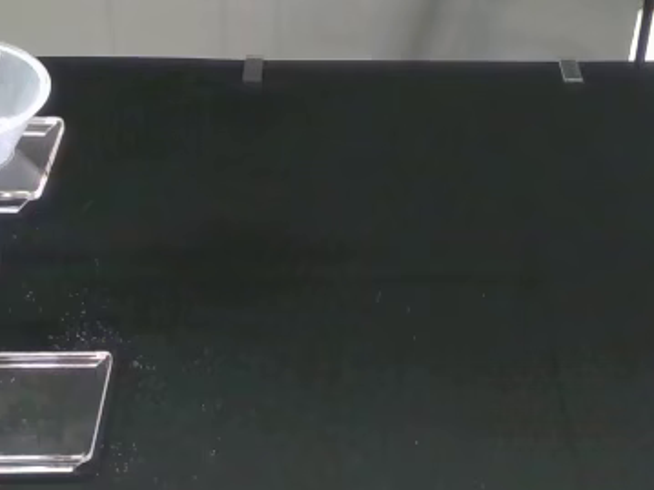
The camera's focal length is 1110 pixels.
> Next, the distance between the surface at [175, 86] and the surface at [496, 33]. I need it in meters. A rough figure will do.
0.58 m
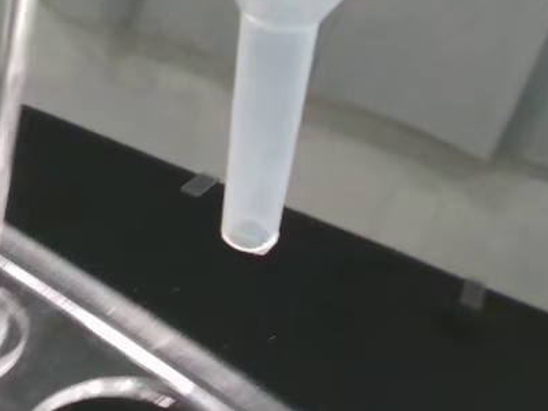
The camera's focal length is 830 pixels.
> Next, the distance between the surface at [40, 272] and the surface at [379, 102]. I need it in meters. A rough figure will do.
0.85 m
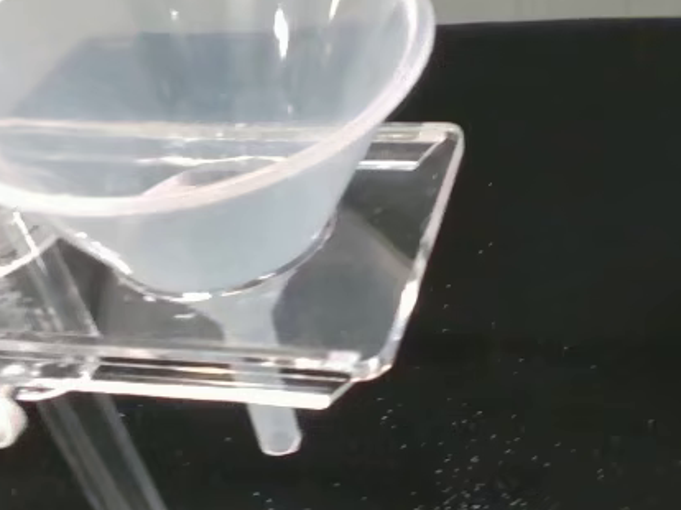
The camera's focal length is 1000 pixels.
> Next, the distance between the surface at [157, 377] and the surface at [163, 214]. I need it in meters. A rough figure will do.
0.04 m
